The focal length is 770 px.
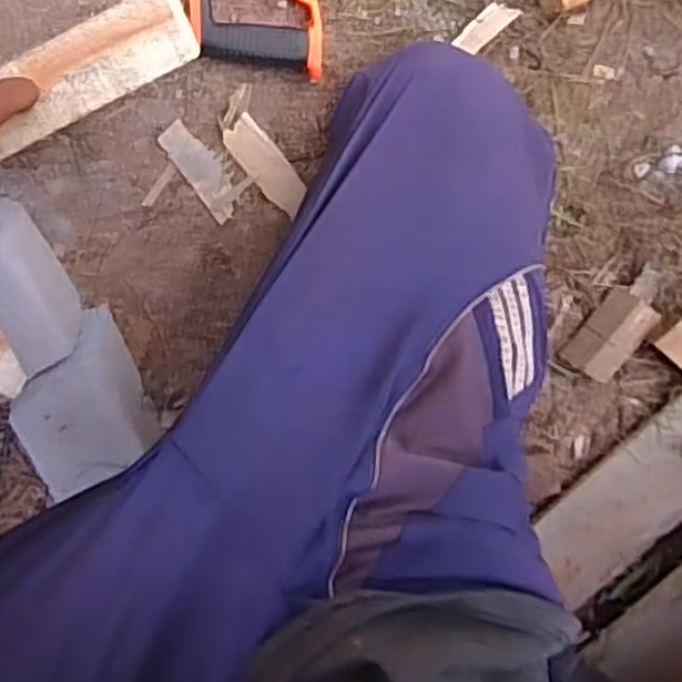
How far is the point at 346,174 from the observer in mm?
555

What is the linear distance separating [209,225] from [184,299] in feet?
0.266

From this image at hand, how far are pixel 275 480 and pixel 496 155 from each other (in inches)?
11.31

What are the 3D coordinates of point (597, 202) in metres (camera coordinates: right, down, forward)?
(0.241, -0.139, 0.783)

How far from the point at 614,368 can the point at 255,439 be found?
46.8cm

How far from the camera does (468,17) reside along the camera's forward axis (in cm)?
68.8

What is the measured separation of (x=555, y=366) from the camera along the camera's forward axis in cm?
83.2

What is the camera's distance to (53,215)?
68.6 cm

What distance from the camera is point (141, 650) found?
433 millimetres

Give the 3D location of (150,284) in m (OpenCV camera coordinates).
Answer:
(-0.187, -0.055, 0.736)

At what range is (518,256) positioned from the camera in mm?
556

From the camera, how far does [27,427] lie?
2.187ft

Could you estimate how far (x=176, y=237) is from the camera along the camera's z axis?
2.355 ft

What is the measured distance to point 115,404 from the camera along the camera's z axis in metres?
0.684

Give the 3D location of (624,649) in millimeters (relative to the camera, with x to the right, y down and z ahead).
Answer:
(247, 267, 841)

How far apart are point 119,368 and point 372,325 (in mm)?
286

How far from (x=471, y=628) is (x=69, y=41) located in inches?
16.75

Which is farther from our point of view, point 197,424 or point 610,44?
point 610,44

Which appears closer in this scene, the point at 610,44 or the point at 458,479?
the point at 458,479

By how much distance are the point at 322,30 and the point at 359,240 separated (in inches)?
9.21
